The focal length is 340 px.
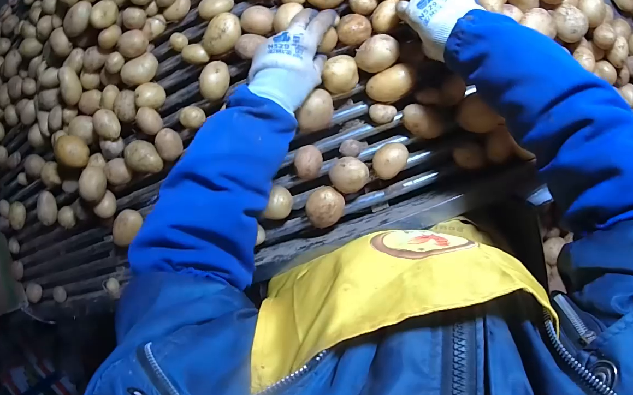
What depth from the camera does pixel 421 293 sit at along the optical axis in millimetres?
166

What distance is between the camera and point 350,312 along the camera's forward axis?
173mm

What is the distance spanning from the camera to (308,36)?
359 millimetres

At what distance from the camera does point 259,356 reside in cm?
19.1

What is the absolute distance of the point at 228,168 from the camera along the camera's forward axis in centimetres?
31.3

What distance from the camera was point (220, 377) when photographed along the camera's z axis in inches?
6.71

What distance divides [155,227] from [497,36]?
0.361m

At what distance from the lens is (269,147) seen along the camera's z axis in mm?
343

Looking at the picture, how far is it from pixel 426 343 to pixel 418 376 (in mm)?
19

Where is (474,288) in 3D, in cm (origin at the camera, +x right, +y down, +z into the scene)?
(7.9, 4.8, 15.3)

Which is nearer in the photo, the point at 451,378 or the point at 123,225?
the point at 451,378

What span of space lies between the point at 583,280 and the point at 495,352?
4.61 inches

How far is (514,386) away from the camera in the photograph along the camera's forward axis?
0.118m

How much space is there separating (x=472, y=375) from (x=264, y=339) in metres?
0.130

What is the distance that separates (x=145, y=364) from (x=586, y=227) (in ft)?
1.049

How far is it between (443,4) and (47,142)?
747 millimetres

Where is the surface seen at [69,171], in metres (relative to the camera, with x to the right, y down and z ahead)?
(-0.474, -0.031, 0.515)

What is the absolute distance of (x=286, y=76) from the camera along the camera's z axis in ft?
1.162

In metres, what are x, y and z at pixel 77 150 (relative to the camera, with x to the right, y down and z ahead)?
(-0.401, -0.062, 0.454)
